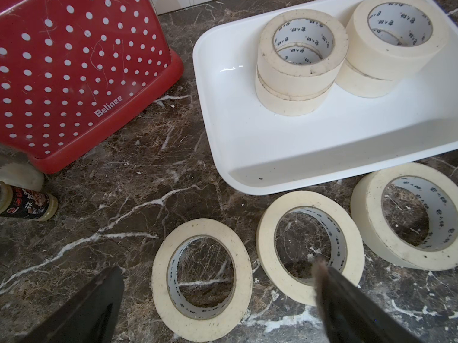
Question: what sideways move puts the gripper in line with the tape roll at x=445, y=249? (Unit: meters)
Answer: right 0.244

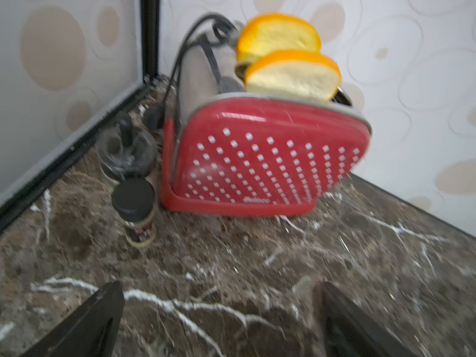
Question: what sideways move puts the gripper in line with the small spice bottle at x=133, y=194? (Unit: meters)
Answer: left 0.084

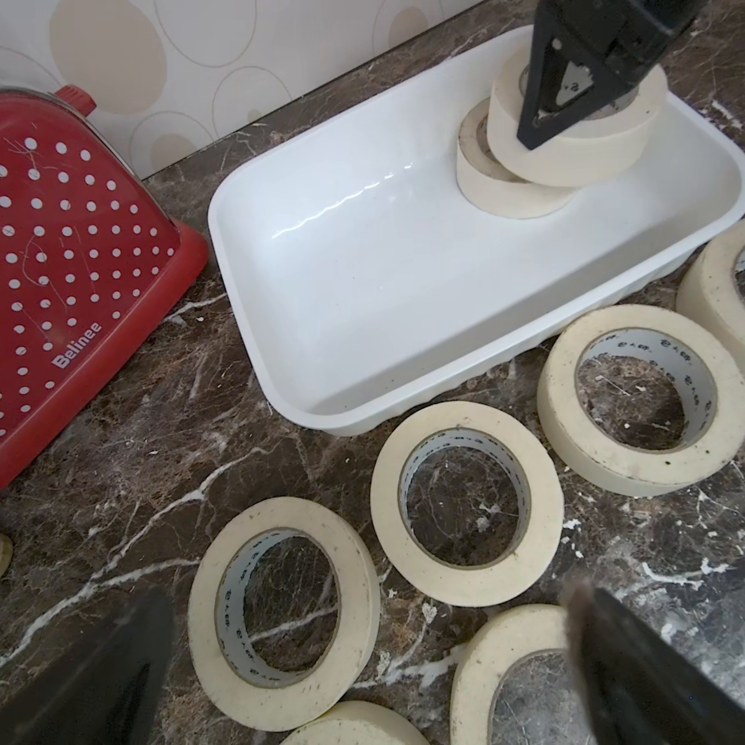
Question: what sideways move puts the gripper in line with the shallow white plastic box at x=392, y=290? (Unit: meters)
Answer: right 0.020

